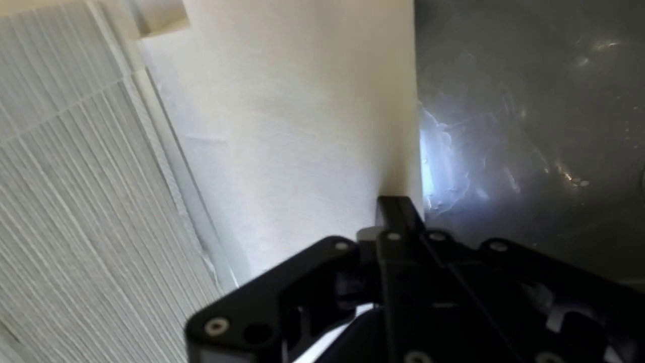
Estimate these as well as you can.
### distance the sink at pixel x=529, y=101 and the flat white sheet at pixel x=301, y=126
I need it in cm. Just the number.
25.0

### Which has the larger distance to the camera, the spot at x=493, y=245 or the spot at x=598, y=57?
spot at x=598, y=57

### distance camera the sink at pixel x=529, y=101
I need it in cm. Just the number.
31.3

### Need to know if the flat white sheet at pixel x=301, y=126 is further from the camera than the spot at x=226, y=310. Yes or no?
yes

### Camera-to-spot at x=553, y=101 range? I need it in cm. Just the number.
31.1

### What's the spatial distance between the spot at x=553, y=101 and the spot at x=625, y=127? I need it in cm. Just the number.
6.9

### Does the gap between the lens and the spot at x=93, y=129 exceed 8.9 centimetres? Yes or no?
yes

